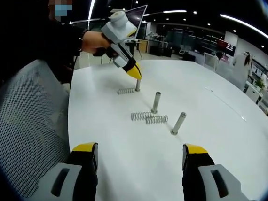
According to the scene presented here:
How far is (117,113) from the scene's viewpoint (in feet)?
0.793

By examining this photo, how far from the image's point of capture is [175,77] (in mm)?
464

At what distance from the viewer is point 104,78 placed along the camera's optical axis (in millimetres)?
399

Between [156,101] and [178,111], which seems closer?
[156,101]

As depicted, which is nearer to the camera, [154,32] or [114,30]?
[114,30]

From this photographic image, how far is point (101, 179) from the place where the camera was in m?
0.116

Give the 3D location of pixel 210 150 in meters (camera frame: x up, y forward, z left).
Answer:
(-0.114, 0.153, -0.169)

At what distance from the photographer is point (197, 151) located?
0.071 meters

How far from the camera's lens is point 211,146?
0.533ft

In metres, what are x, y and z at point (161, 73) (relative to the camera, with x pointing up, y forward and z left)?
(0.136, 0.481, -0.139)

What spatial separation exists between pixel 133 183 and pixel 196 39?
17.792 ft

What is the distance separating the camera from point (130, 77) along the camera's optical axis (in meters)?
0.415

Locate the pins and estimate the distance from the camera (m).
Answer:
(156, 102), 0.231 m

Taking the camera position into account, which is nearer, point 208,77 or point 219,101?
point 219,101

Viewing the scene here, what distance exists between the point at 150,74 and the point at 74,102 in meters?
0.352

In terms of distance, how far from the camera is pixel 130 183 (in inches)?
4.57

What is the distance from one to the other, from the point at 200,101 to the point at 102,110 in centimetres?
32.4

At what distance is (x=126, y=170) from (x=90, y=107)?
186mm
